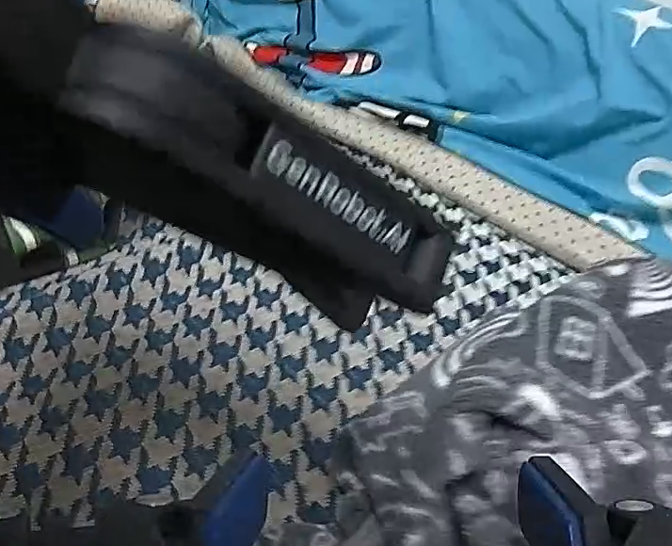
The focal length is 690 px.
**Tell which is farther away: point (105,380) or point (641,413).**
Point (105,380) is deeper.

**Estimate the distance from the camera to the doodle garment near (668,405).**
About 23.3 centimeters.

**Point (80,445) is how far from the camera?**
The depth is 27.0 centimeters.

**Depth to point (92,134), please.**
10.6 centimeters or so.

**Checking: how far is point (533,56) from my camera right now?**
It's roughly 49.1 centimeters from the lens.

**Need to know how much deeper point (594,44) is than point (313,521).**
The gap is 20.0 centimeters.

